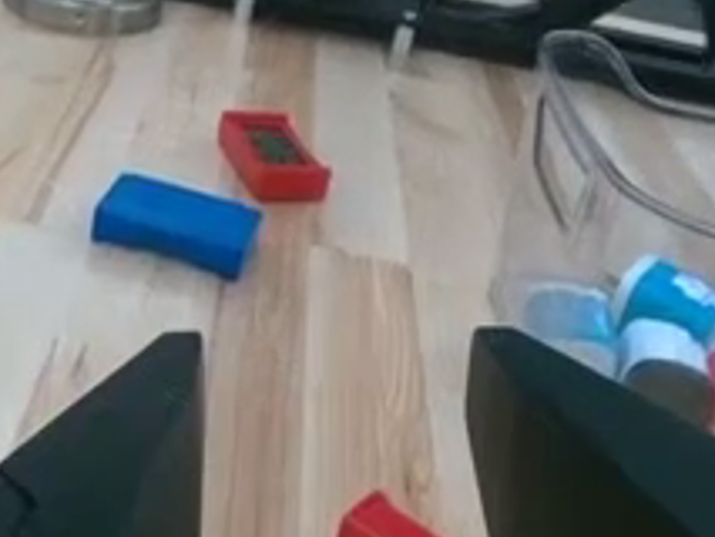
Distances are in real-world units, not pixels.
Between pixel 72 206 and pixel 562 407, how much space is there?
393 mm

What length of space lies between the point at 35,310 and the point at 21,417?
60mm

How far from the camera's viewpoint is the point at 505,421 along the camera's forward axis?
0.10m

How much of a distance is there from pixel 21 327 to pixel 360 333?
0.13 m

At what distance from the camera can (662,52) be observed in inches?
31.23

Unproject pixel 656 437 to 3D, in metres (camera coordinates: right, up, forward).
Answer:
(0.021, -0.012, 0.083)

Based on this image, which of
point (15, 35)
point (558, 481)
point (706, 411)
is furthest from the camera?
point (15, 35)

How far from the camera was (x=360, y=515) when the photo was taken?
28.6cm

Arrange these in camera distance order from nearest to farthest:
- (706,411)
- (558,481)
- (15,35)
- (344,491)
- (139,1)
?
(558,481)
(344,491)
(706,411)
(15,35)
(139,1)

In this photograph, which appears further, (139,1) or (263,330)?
(139,1)

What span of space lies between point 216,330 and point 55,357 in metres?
0.06

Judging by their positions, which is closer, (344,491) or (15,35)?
(344,491)

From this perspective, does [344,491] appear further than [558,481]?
Yes

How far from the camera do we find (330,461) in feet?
1.16

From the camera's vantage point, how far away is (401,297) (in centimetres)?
45.1

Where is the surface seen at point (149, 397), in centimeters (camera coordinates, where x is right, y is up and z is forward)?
(-1.7, -1.0, 8.7)

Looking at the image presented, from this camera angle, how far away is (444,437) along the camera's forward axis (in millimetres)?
379

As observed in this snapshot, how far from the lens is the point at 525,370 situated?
96 mm

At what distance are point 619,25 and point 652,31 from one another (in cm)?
2.7

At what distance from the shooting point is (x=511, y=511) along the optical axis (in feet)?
0.32

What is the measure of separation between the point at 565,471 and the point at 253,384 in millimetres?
299

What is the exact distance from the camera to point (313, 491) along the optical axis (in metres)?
0.34

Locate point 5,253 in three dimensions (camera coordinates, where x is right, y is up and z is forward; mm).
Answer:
(-137, 6, 411)
